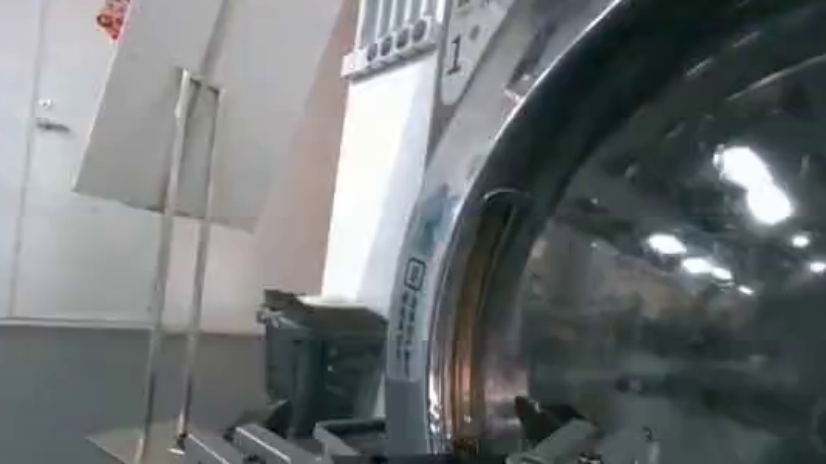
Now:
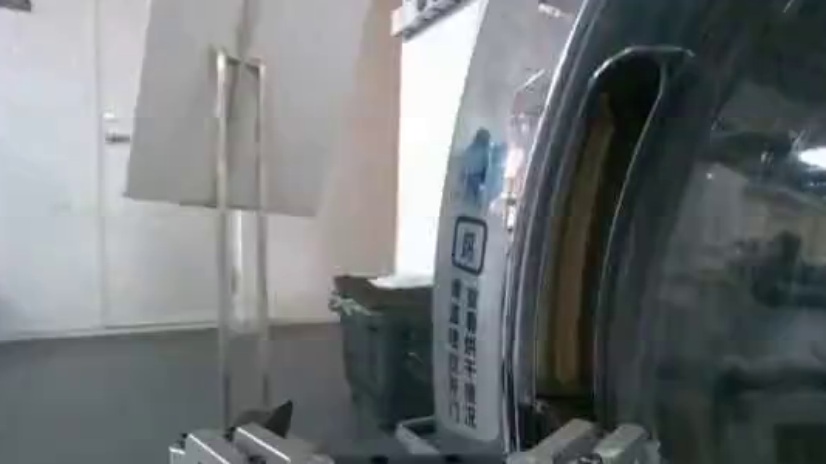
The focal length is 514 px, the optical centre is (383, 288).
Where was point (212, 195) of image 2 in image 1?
[161, 200]
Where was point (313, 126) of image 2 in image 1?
[262, 149]
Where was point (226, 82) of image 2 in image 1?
[187, 99]
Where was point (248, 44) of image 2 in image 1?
[212, 67]
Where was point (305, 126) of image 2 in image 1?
[255, 148]
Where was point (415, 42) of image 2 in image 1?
[361, 87]
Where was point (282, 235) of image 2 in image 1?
[219, 246]
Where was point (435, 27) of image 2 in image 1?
[380, 77]
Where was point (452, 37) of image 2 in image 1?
[394, 90]
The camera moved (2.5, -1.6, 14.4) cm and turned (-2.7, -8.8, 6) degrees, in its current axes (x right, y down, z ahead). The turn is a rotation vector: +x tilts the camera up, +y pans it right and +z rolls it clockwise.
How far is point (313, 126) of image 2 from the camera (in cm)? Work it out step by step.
Same point in image 1: (262, 149)
Lens distortion: small
Without the rotation = (262, 149) rotated by (2.7, 8.8, -6) degrees = (327, 136)
Disparity in x = 327 - 313 = 14 px
Pixels from centre = 327 - 383 = -56 px
Depth = (focal length * move right - pixels from centre * move ahead) / disparity = (514 * 2.5 - (-56) * 14.4) / 14 = (1285 - (-806.4)) / 14 = 2091.4 / 14 = 149.4 cm
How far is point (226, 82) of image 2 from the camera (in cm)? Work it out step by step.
Same point in image 1: (187, 99)
Lens distortion: small
Without the rotation = (187, 99) rotated by (2.7, 8.8, -6) degrees = (251, 98)
Disparity in x = 251 - 226 = 25 px
Pixels from centre = 251 - 383 = -132 px
Depth = (focal length * move right - pixels from centre * move ahead) / disparity = (514 * 2.5 - (-132) * 14.4) / 25 = (1285 - (-1900.8)) / 25 = 3185.8 / 25 = 127.4 cm
